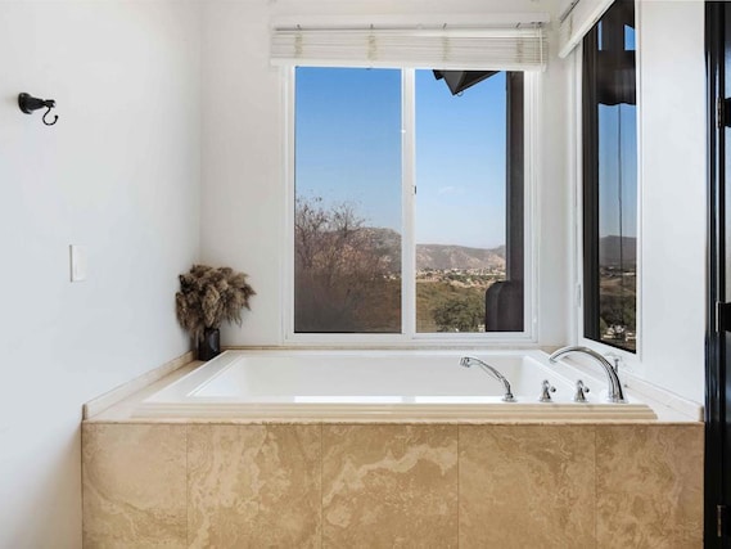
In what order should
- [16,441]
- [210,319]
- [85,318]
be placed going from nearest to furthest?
[16,441] < [85,318] < [210,319]

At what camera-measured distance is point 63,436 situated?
4.69ft

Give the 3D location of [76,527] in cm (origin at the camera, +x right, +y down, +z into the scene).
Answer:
(-93, 82, 150)

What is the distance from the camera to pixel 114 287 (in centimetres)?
168

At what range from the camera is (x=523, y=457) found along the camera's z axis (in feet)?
4.98

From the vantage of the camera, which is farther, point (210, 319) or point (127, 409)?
point (210, 319)

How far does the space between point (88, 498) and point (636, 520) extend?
5.91ft

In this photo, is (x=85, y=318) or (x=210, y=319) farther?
(x=210, y=319)

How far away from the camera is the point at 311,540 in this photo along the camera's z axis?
4.99 feet

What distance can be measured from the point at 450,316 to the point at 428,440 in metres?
1.19

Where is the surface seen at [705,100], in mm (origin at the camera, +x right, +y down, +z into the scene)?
(1077, -549, 1467)

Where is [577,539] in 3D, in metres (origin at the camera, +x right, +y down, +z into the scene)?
(0.69, 0.86, 1.51)

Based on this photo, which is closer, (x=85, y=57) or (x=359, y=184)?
(x=85, y=57)

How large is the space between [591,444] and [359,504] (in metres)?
0.79

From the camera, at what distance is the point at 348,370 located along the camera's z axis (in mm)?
2418

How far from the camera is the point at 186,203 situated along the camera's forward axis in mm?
2364

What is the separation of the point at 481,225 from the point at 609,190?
69 centimetres

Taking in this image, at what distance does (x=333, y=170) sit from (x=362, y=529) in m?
1.81

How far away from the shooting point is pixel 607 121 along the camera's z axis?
2154mm

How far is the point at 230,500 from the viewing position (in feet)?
5.00

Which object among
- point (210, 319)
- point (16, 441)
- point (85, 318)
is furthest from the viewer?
point (210, 319)

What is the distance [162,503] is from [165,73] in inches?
69.5

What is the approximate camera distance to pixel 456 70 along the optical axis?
8.25 ft
